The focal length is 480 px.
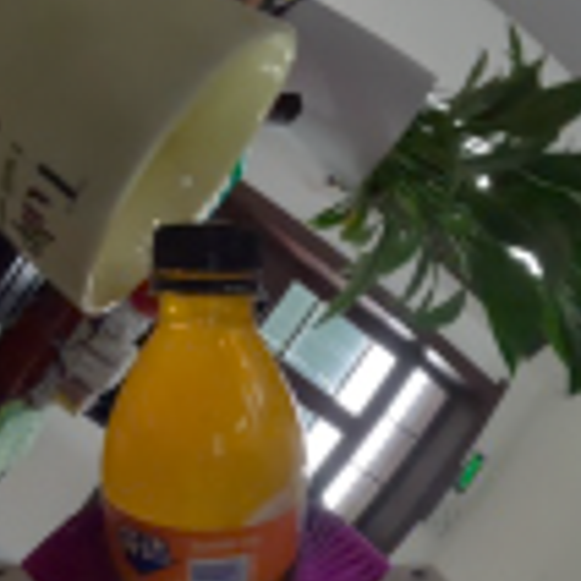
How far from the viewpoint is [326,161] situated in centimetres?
45.9

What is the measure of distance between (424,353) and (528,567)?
193.7 centimetres

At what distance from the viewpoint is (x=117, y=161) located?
0.080 m

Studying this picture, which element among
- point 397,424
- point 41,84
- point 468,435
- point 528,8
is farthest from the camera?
point 397,424

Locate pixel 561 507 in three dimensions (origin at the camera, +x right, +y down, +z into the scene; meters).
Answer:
(1.884, 1.371, 2.532)

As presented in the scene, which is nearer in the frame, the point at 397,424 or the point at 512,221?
the point at 512,221

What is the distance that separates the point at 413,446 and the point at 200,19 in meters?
4.135

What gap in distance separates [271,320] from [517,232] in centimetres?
334.4

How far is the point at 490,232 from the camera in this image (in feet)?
1.377

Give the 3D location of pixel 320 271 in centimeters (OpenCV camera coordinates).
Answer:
(22.4, -14.0, 348.6)

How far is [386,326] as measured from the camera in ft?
12.419

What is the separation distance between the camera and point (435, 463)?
3532mm

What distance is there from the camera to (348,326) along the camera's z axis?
149.11 inches

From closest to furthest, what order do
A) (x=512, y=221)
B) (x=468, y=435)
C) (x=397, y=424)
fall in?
(x=512, y=221), (x=468, y=435), (x=397, y=424)

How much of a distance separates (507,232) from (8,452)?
0.485 meters

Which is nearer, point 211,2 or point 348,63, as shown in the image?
point 211,2

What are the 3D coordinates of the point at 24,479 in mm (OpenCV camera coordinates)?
(-1736, 1285, 2672)

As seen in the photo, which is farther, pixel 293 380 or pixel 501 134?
pixel 293 380

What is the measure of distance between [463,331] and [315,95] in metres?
3.435

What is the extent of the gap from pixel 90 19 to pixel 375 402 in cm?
389.8

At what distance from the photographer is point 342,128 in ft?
1.385

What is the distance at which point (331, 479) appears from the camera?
3718 mm

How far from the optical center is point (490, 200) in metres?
0.424
